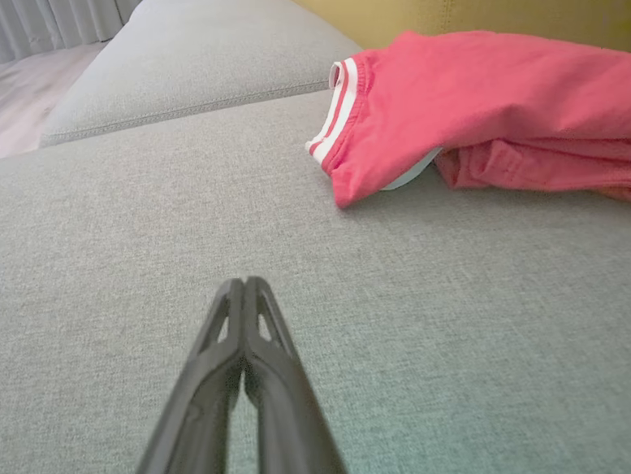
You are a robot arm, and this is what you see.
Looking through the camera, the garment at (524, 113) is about 9 in away.
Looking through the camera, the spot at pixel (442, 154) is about 10 in away.
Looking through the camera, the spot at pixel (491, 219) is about 9 in away.
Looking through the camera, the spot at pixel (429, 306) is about 7 in away.
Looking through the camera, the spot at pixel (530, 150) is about 9 in away.
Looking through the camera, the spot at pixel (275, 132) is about 13 in away.
